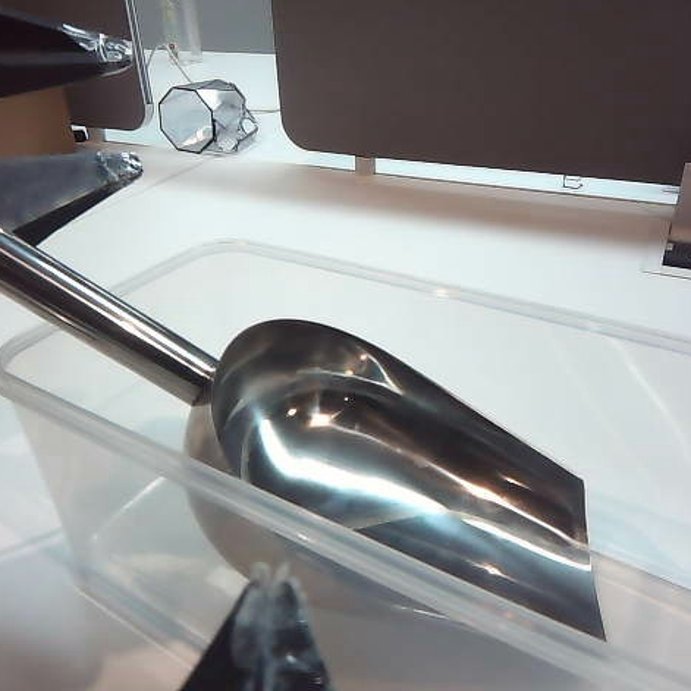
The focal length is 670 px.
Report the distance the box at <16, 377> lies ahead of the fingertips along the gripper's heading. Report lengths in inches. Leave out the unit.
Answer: 4.9
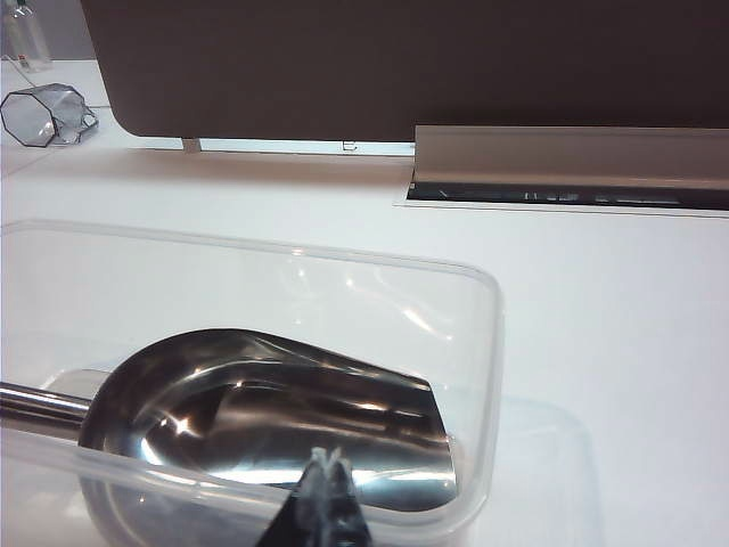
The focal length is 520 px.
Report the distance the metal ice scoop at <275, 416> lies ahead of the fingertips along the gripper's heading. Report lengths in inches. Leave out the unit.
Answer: 4.6
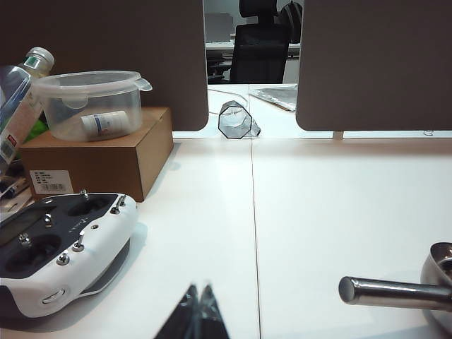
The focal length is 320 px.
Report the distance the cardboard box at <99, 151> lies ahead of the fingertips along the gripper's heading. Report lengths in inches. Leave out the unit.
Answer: 14.0
